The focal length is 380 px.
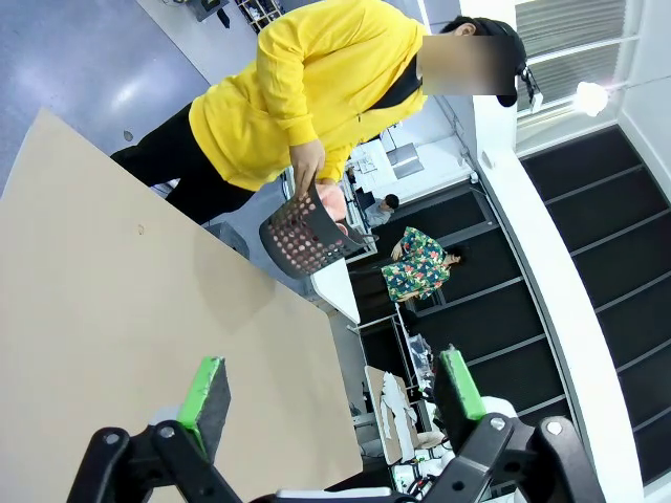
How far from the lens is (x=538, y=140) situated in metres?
4.551

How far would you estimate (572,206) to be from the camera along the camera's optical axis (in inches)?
166.85

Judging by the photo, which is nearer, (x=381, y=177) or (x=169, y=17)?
(x=169, y=17)

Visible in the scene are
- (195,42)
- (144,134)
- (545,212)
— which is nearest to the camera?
(144,134)

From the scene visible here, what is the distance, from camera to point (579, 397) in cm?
348.0

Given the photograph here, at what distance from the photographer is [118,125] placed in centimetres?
183.8

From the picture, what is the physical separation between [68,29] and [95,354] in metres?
2.174

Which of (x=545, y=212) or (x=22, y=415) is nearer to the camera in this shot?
(x=22, y=415)

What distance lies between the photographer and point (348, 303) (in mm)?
1806

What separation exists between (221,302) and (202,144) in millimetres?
467

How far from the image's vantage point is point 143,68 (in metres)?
2.200

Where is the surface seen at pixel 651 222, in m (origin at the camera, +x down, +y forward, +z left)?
(-0.457, 3.722, -4.151)

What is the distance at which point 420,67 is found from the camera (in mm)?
951

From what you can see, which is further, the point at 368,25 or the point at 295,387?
the point at 295,387

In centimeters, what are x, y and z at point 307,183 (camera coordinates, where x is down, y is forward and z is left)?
(-17.6, 89.4, 6.4)

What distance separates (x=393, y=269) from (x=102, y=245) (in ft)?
9.222

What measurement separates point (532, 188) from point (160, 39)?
15.103 feet

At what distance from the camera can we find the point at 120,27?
2.006 meters

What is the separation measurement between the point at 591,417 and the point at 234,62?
5.821 m

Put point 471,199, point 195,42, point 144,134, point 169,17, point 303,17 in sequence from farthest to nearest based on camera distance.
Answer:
point 471,199
point 195,42
point 169,17
point 144,134
point 303,17

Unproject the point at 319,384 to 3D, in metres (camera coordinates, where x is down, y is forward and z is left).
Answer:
(0.374, 1.083, 0.045)

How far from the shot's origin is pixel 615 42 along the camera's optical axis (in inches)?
117.45

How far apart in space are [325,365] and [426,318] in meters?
3.688
